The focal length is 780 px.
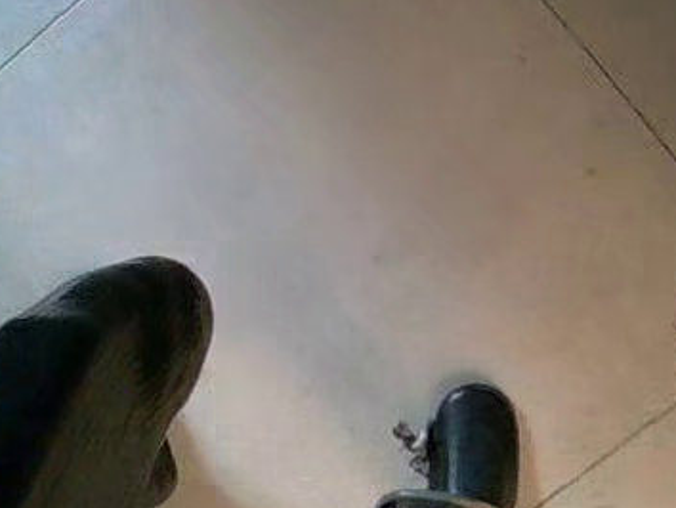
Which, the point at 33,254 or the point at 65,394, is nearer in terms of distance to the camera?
the point at 65,394

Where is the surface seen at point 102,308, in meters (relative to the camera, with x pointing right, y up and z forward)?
(-0.023, -0.005, 0.079)

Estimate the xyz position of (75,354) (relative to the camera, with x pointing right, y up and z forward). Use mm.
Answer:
(-23, -9, 72)

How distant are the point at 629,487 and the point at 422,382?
18.5 centimetres

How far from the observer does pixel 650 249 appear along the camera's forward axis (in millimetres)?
596

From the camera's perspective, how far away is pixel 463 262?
627 millimetres

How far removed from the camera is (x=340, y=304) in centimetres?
64.8

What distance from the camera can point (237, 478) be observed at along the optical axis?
67.7cm

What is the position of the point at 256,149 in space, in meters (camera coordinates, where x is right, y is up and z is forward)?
(-0.067, 0.087, 0.646)

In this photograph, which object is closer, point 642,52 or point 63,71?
point 642,52

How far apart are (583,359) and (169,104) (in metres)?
0.402

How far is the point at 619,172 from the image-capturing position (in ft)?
1.956

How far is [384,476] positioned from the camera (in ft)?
2.148

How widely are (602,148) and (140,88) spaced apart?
0.387 m

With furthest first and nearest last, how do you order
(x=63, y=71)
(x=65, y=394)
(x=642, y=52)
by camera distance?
(x=63, y=71), (x=642, y=52), (x=65, y=394)

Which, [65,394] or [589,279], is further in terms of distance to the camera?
[589,279]

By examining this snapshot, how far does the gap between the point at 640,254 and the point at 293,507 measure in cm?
35.4

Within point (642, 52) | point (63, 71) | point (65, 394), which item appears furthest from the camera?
point (63, 71)

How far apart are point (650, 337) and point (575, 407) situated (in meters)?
0.082

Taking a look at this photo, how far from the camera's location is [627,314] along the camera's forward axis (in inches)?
23.79

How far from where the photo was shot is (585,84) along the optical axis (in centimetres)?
59.4

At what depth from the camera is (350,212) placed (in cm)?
64.0
